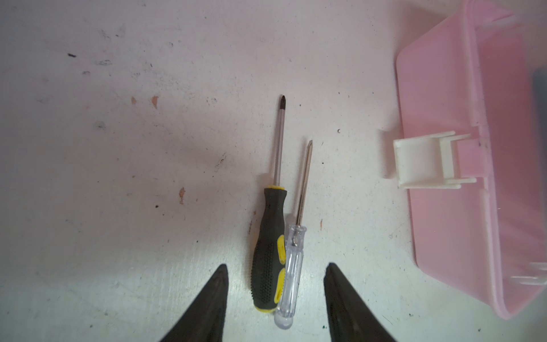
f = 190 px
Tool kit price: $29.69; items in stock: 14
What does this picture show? Two screwdrivers lie side by side on a worn, pale surface, with a pink plastic container to the right and dark gripper fingers at the bottom edge.
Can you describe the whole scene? A pale, scuffed surface with small chips and marks holds two screwdrivers, one with a dark and yellow grip and one with a clear handle. A pink plastic container with a white latch sits at the right. Two dark gripper fingers reach in from the bottom of the view.
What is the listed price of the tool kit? $29.69
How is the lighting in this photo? Soft and fairly dim
Guess how far the black-and-yellow handle @ (268, 251) is from the lens. Measure in centimetres. roughly 13.7 cm
Estimate the camera's range to the surface at (254, 152). Measure in centimetres. roughly 15.9 cm
Which has the lower depth value, the surface at (119, 103) or the surface at (453, 152)? the surface at (119, 103)
From where the camera sits, does the surface at (152, 125) lie nearer than the surface at (454, 44)? yes
